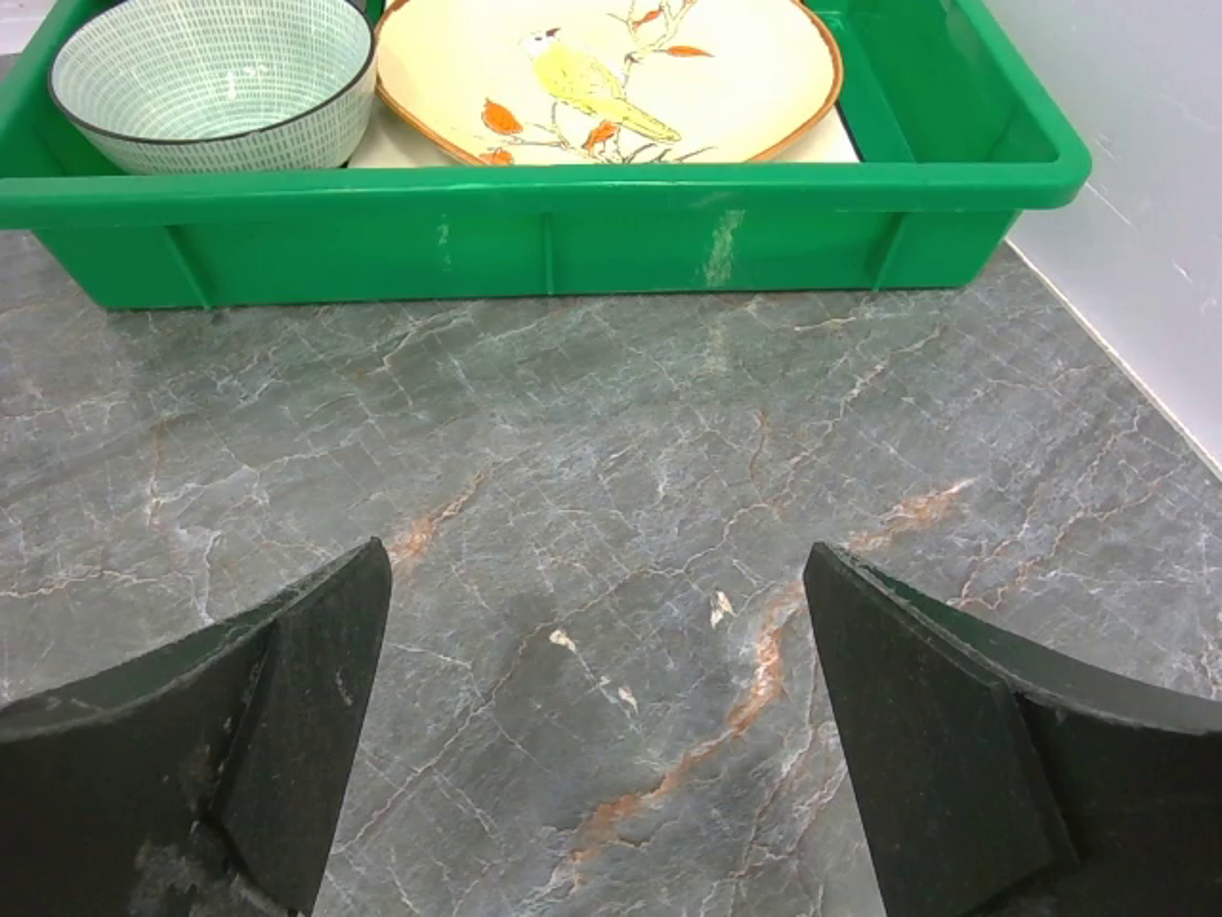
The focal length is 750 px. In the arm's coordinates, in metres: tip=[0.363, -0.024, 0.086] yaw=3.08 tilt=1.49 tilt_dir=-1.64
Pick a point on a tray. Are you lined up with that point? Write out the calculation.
Tray: pixel (965, 144)
Going straight down, the gripper lands at: (594, 687)
Error right in the picture ≈ 0.152 m
Error up in the picture ≈ 0.212 m
Picture right, in the arm's axes = (cos(yaw), sin(yaw)) = (cos(3.08), sin(3.08)) = (-0.998, 0.062)
Picture up, in the arm's axes = (-sin(yaw), cos(yaw)) = (-0.062, -0.998)
Move = error right × picture right + error up × picture up = 0.152 × (-0.998, 0.062) + 0.212 × (-0.062, -0.998) = (-0.165, -0.202) m
Target = tip + move = (0.363, -0.024) + (-0.165, -0.202) = (0.198, -0.226) m
Length of the move = √((-0.165)² + (-0.202)²) = 0.261 m
Lined up (within 0.02 m)? 0.261 ≥ 0.02, so no
